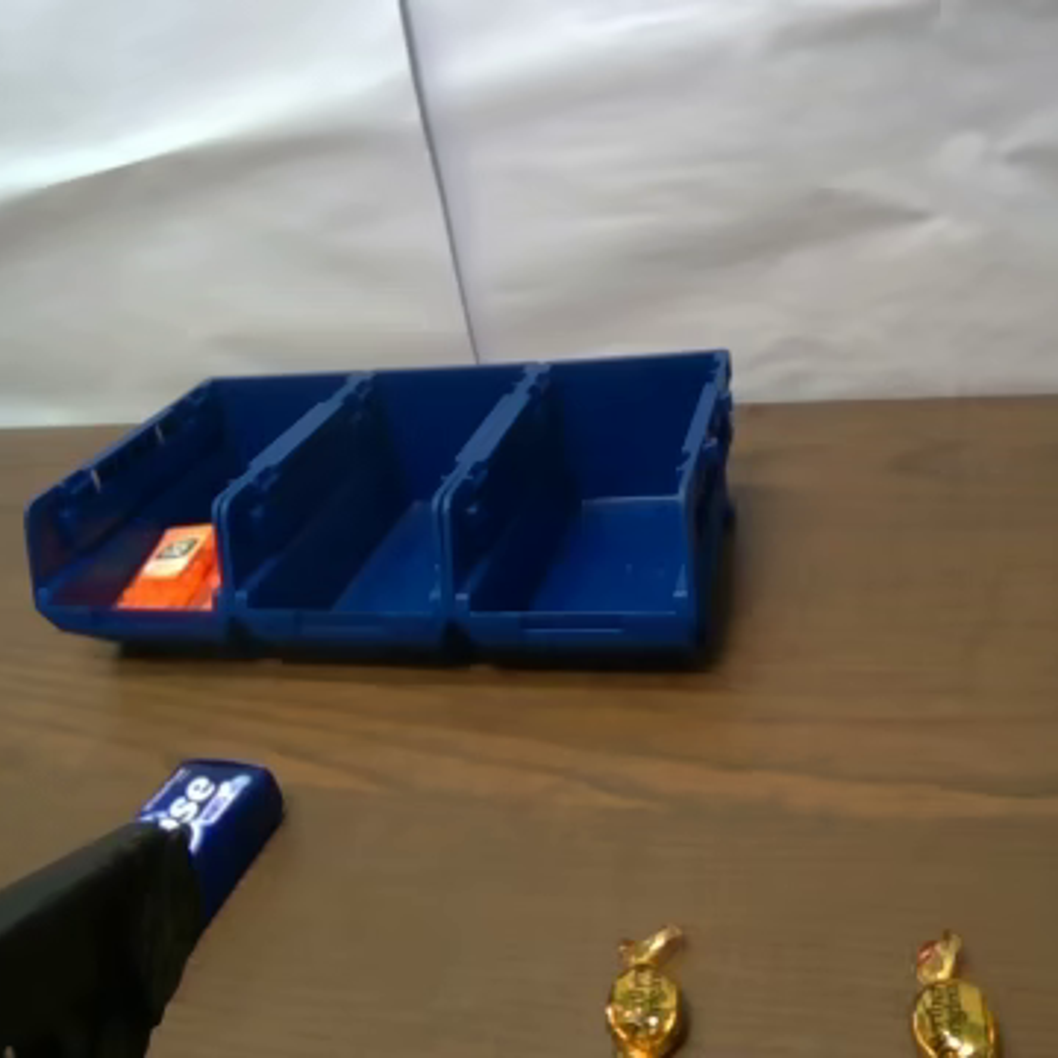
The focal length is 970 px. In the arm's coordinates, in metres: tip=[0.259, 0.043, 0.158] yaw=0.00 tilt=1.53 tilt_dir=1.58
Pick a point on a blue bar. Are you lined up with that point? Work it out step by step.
Blue bar: pixel (213, 809)
Where the gripper would land, going straight down: below the image
Offset right in the image ~ -0.172 m
Offset up in the image ~ 0.159 m
Image right, in the arm's axes = (cos(yaw), sin(yaw)) = (cos(0.00), sin(0.00)) = (1.000, 0.000)
Image up, in the arm's axes = (-sin(yaw), cos(yaw)) = (0.000, 1.000)
Move = offset right * image right + offset up * image up = -0.172 * (1.000, 0.000) + 0.159 * (0.000, 1.000) = (-0.172, 0.159) m
Goal = tip + move = (0.259, 0.043) + (-0.172, 0.159) = (0.087, 0.202) m
Length of the move = sqrt((-0.172)**2 + 0.159**2) = 0.234 m
Lined up (within 0.02 m)? 0.234 >= 0.02, so no
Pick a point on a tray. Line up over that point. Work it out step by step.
Tray: pixel (586, 636)
Where the gripper would land, going straight down: below the image
Offset right in the image ~ -0.050 m
Offset up in the image ~ 0.234 m
Image right, in the arm's axes = (cos(yaw), sin(yaw)) = (cos(0.00), sin(0.00)) = (1.000, 0.000)
Image up, in the arm's axes = (-sin(yaw), cos(yaw)) = (0.000, 1.000)
Move = offset right * image right + offset up * image up = -0.050 * (1.000, 0.000) + 0.234 * (0.000, 1.000) = (-0.050, 0.234) m
Goal = tip + move = (0.259, 0.043) + (-0.050, 0.234) = (0.209, 0.277) m
Length of the move = sqrt((-0.050)**2 + 0.234**2) = 0.239 m
Lined up to begin with (within 0.02 m)? 0.239 >= 0.02, so no
